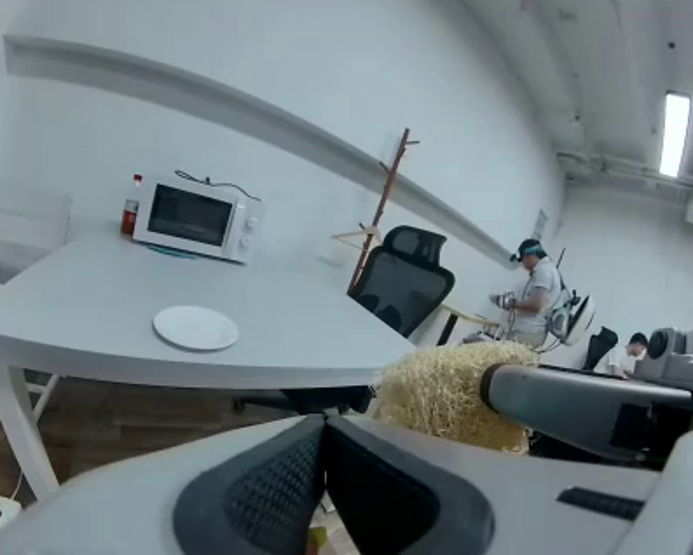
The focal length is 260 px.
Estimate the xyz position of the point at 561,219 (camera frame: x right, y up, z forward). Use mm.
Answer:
(3253, 902, 3414)

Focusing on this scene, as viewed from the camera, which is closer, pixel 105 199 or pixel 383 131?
pixel 105 199

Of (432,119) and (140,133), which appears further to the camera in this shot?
(432,119)

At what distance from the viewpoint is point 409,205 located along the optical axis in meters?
1.912

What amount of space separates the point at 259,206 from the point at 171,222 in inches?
12.08

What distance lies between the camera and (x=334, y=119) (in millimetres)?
1279

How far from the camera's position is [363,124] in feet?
4.516

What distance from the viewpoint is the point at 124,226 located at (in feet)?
2.490

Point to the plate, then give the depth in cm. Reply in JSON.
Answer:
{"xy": [194, 327], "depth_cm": 41.5}

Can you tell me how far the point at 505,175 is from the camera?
2278 millimetres

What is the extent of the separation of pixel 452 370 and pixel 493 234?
9.058 ft

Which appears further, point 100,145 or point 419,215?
point 419,215

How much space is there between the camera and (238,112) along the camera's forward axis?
112.8 cm

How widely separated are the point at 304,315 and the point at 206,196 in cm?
52.7

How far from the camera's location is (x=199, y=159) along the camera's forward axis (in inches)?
43.42

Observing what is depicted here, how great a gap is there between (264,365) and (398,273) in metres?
0.958

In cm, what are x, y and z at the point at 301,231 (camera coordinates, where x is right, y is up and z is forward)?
(-26.5, 27.6, 152.7)

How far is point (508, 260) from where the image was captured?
302.6cm
